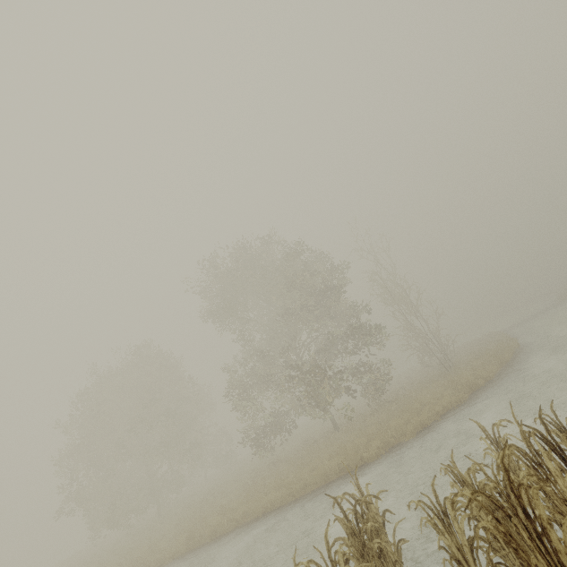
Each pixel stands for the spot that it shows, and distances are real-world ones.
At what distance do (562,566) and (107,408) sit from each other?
3113cm

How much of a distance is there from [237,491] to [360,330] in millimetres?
12652

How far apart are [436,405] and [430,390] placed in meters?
4.77

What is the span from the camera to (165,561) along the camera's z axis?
1320cm

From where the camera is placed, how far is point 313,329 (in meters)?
19.8

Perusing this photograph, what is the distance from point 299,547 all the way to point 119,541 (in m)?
24.9

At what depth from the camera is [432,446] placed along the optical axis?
10309mm

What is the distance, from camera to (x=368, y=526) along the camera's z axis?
4271mm

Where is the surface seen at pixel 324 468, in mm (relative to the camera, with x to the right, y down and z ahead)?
(1918, 8664, 13261)

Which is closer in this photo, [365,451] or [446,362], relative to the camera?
[365,451]

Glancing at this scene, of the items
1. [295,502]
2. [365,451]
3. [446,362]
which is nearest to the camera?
[295,502]

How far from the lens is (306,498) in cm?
1164

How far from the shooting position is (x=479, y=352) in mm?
22208

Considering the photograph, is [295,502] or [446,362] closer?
[295,502]

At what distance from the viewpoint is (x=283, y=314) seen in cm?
1974

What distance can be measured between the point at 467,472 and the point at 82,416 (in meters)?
31.0

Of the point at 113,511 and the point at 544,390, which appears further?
the point at 113,511

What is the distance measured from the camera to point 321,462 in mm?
15085

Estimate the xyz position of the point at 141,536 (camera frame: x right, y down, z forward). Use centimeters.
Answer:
(-982, 1767, 1981)

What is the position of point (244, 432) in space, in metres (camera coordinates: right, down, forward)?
(-2.92, 11.12, 21.23)

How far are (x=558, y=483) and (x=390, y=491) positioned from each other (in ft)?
21.5

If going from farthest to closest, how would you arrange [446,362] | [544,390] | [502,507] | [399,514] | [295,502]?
1. [446,362]
2. [295,502]
3. [544,390]
4. [399,514]
5. [502,507]
